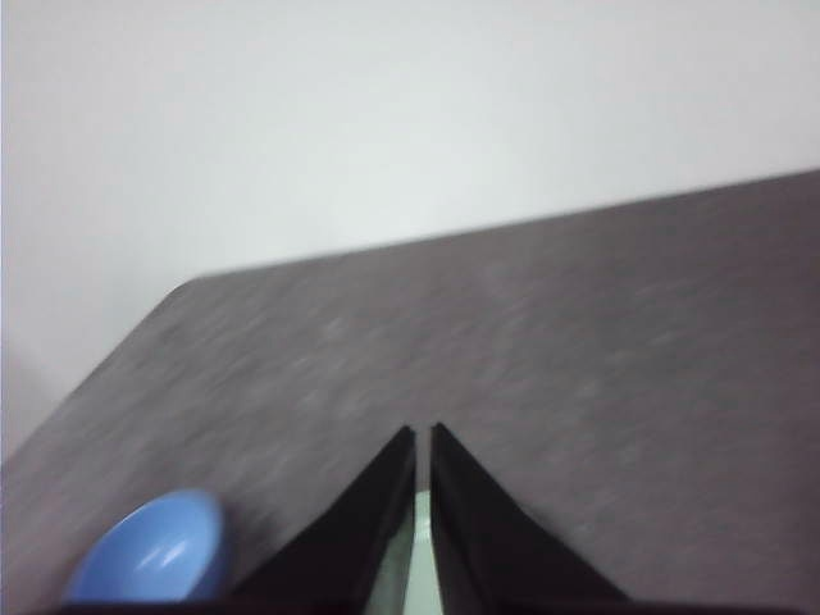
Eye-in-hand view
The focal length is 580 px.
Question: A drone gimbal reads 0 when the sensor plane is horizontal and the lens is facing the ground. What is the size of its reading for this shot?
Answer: Approximately 58 degrees

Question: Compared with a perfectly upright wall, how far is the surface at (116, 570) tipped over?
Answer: Approximately 27 degrees

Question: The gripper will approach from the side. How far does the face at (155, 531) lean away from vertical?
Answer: Approximately 29 degrees

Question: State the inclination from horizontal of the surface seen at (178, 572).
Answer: Approximately 16 degrees

